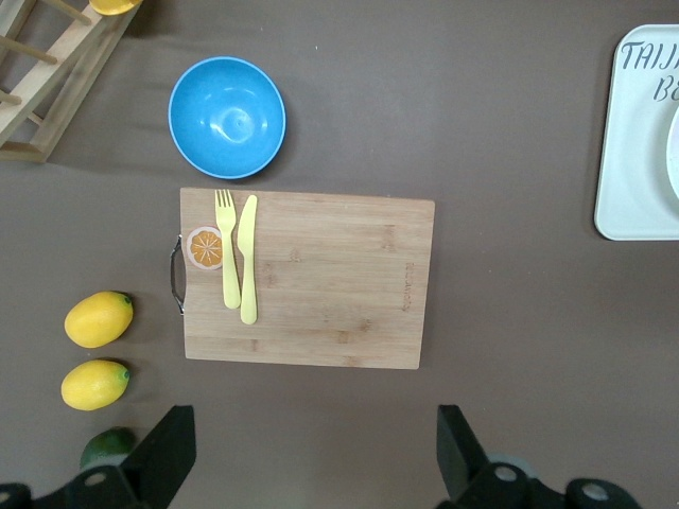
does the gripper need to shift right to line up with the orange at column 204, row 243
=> No
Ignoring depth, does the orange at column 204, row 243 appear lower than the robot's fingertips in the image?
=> No
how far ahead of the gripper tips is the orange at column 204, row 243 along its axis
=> 37.9 centimetres
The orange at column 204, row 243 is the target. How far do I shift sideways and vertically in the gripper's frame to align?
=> Left: 17.2 centimetres, up: 5.0 centimetres
